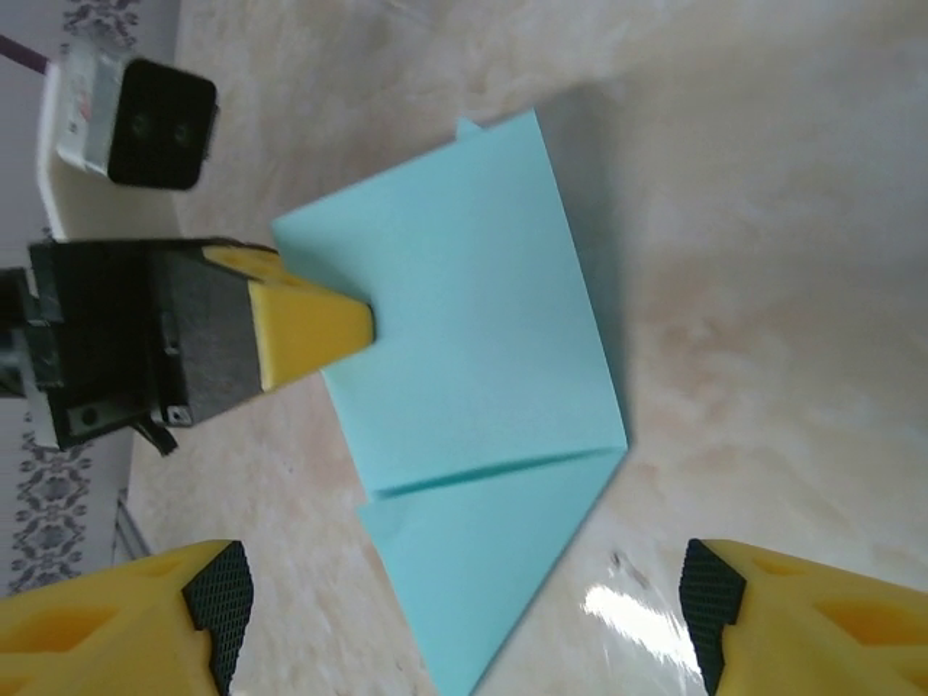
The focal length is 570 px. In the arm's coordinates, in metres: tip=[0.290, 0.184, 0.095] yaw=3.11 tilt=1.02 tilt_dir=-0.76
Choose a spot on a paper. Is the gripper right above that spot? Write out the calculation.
Paper: at (482, 384)
Where the gripper would land: (717, 521)
Offset right in the picture ≈ -0.061 m
Offset up in the picture ≈ 0.039 m
Picture right, in the arm's axes = (cos(yaw), sin(yaw)) = (cos(3.11), sin(3.11)) = (-1.000, 0.032)
Picture up, in the arm's axes = (-sin(yaw), cos(yaw)) = (-0.032, -1.000)
Move = offset right · picture right + offset up · picture up = -0.061 · (-1.000, 0.032) + 0.039 · (-0.032, -1.000) = (0.060, -0.041) m
Goal = tip + move = (0.290, 0.184) + (0.060, -0.041) = (0.350, 0.143) m
Distance to move = √(0.060² + (-0.041)²) = 0.073 m
Lined up (within 0.02 m)? 0.073 ≥ 0.02, so no
